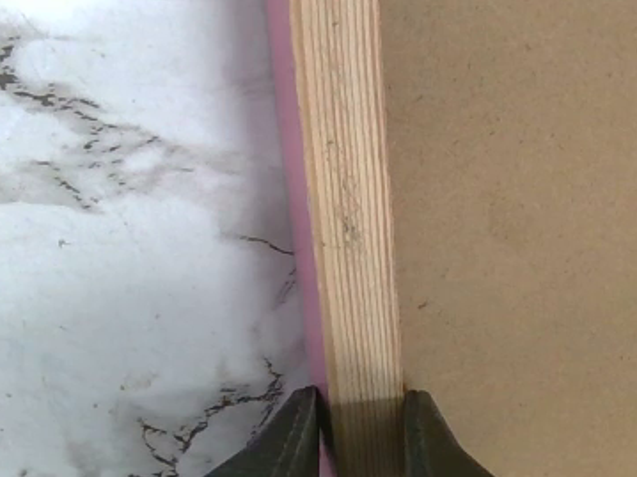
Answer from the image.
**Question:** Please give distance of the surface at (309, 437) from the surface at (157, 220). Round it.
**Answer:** Somewhere around 0.05m.

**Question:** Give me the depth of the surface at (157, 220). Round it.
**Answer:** It's roughly 0.14m from the lens.

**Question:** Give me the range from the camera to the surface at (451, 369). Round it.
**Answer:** The camera is 0.15m from the surface at (451, 369).

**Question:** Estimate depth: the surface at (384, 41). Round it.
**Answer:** That's 0.13m.

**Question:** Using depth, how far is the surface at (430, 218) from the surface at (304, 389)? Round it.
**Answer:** Just about 0.04m.

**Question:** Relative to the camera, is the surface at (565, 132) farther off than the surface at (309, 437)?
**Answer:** yes

